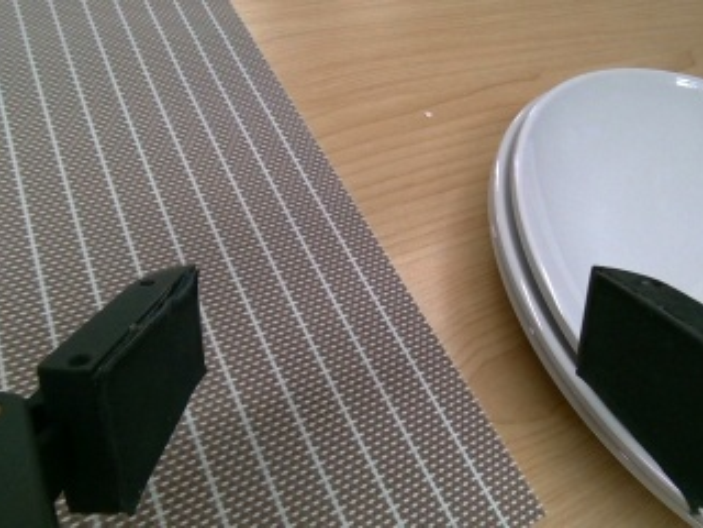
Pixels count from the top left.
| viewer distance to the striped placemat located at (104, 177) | 16 centimeters |
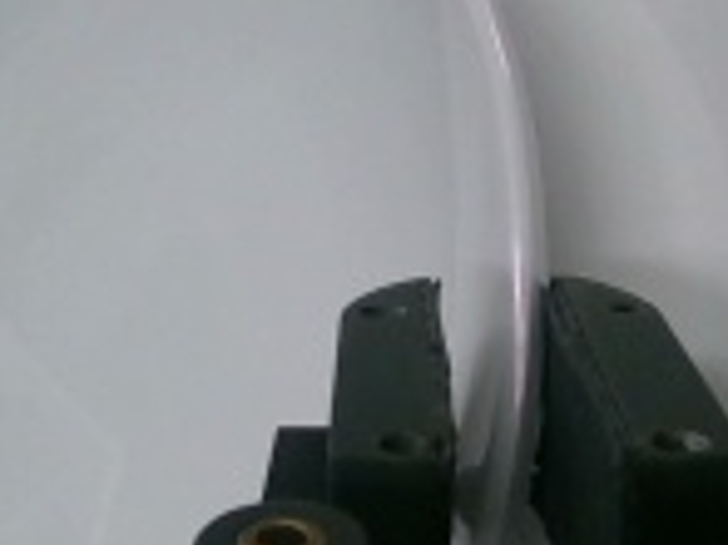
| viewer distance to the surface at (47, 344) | 20 centimeters |
